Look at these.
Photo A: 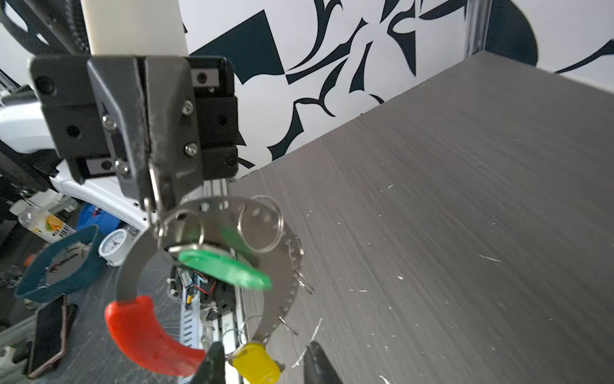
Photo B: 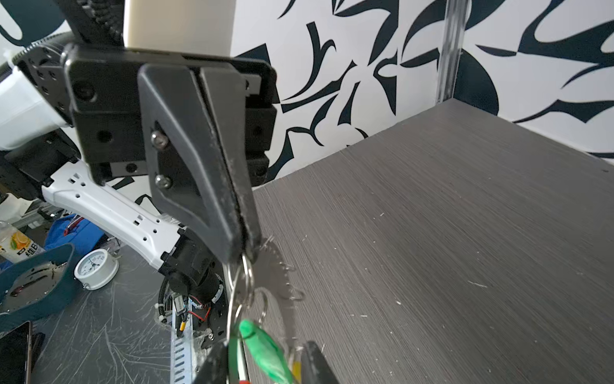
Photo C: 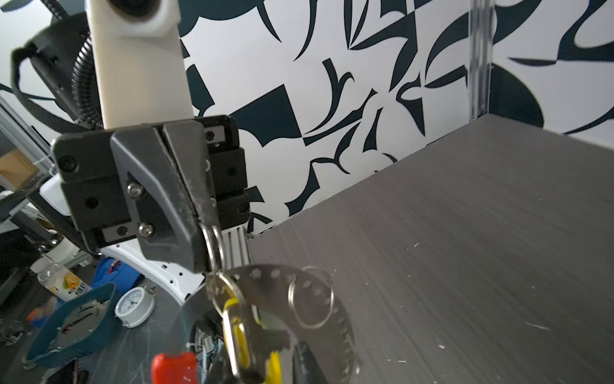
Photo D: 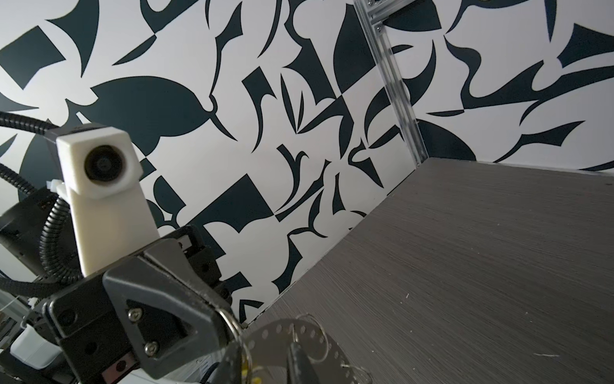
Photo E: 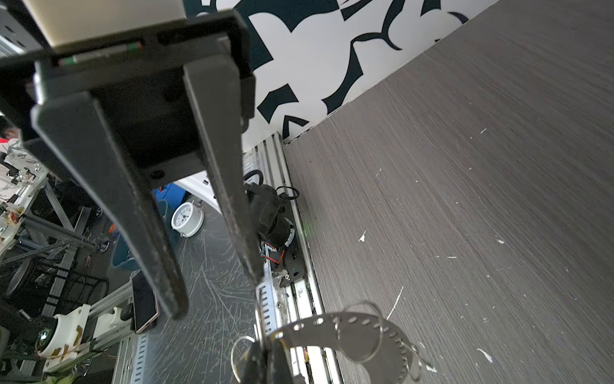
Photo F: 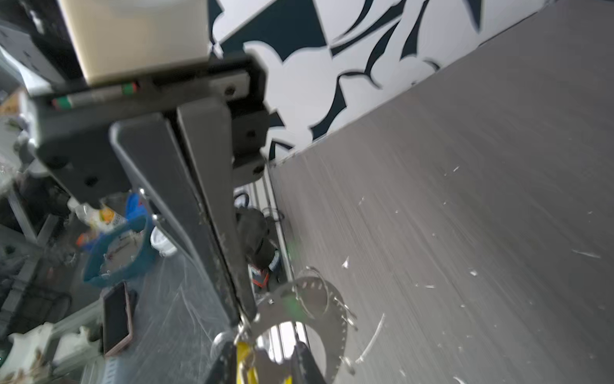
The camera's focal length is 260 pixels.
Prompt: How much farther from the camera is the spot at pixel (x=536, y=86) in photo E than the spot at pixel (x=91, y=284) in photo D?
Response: 0.35 metres

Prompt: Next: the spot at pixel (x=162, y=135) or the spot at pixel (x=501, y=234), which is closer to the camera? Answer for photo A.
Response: the spot at pixel (x=162, y=135)

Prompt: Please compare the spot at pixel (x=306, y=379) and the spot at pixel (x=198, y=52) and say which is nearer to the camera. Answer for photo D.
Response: the spot at pixel (x=306, y=379)

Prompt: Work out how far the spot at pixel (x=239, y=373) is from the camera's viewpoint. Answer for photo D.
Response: 0.08 metres

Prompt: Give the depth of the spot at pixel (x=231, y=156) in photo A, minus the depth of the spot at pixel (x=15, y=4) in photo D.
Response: -0.24 metres

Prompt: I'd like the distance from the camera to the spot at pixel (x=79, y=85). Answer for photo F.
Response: 0.09 metres

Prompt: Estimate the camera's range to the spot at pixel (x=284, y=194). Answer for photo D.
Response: 0.72 metres

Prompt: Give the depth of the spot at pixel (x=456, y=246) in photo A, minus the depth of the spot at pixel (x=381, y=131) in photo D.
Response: -0.41 metres

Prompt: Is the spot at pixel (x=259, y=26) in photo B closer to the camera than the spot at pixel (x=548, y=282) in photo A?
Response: no

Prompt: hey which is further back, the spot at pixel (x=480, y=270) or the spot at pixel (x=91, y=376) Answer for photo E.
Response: the spot at pixel (x=91, y=376)

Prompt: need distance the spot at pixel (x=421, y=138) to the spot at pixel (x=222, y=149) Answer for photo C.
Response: 0.77 metres

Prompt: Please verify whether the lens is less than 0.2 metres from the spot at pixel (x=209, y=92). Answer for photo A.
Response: yes

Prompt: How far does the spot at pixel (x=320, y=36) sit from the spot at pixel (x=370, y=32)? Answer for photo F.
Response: 0.12 metres

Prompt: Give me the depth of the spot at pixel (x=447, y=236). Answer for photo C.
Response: 0.53 metres

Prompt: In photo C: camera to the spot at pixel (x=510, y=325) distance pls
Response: 0.40 metres

